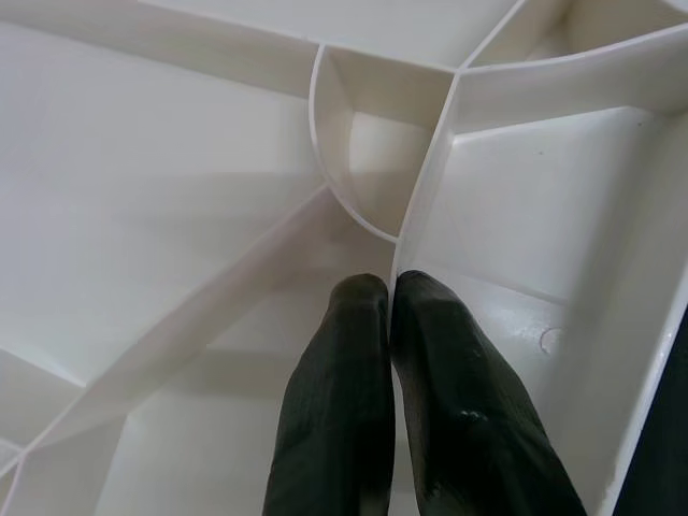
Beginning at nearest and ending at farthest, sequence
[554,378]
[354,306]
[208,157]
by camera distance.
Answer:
[354,306] → [554,378] → [208,157]

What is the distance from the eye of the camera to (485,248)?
0.377 ft

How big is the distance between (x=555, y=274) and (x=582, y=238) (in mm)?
12

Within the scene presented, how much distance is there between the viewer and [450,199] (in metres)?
0.12

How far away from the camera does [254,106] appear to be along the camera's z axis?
137mm

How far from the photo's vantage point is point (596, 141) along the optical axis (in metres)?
0.12

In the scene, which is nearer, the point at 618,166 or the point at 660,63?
the point at 660,63

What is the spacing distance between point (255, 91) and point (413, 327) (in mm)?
100

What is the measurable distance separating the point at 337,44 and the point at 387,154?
3.3 cm

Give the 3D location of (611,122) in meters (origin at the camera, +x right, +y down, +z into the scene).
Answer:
(0.074, -0.038, 0.123)

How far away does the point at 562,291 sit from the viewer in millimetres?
114

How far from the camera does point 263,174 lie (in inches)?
5.11

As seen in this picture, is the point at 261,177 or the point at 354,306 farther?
the point at 261,177

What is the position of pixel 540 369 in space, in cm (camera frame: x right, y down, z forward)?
(4.7, 2.8, 10.7)

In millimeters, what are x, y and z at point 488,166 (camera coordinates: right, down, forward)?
(37, -24, 116)

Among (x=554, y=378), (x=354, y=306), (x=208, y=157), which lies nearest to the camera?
(x=354, y=306)

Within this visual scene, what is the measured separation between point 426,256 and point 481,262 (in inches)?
0.58

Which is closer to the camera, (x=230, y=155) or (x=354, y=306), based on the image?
(x=354, y=306)

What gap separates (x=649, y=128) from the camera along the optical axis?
122 mm

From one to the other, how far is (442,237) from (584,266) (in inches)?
1.51

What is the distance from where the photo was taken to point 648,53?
0.09 metres

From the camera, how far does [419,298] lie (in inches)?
3.10

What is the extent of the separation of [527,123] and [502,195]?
0.02 metres
